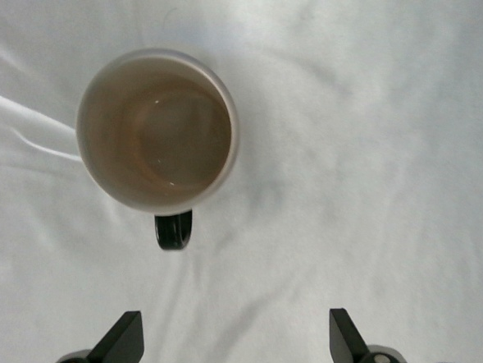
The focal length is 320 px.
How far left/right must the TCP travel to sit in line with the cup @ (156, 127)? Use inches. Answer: 2.9 in left
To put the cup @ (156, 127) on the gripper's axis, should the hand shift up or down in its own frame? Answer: up
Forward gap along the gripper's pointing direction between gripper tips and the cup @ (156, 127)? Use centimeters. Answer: 11.3 cm
